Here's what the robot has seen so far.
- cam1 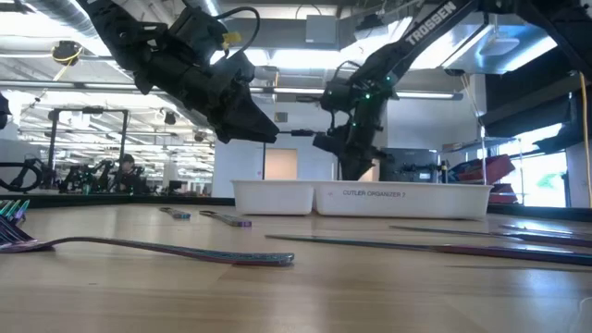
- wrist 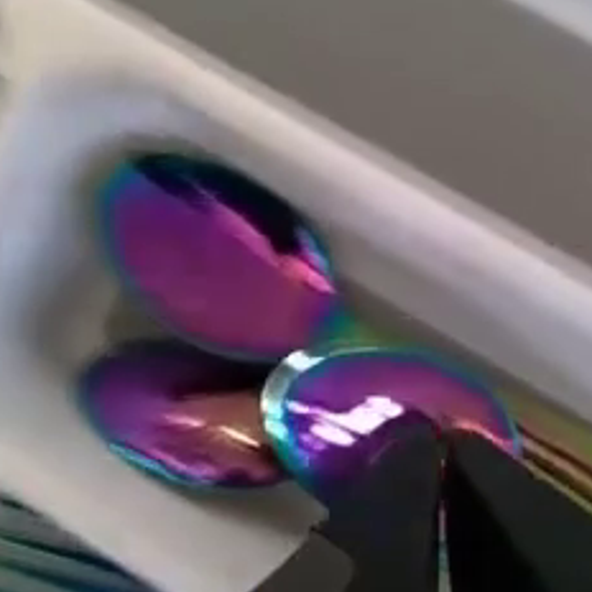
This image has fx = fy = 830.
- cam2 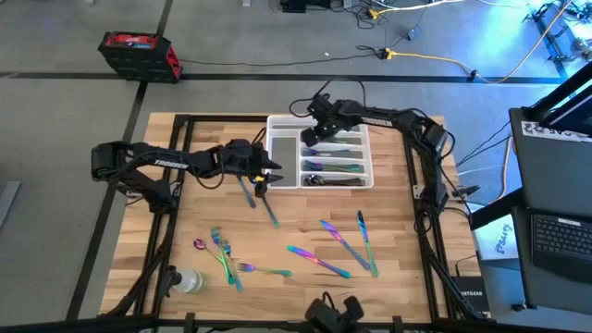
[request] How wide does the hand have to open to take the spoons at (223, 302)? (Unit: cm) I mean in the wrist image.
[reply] 2.7 cm.
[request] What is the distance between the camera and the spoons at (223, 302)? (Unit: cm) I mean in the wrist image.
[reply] 12.8 cm.
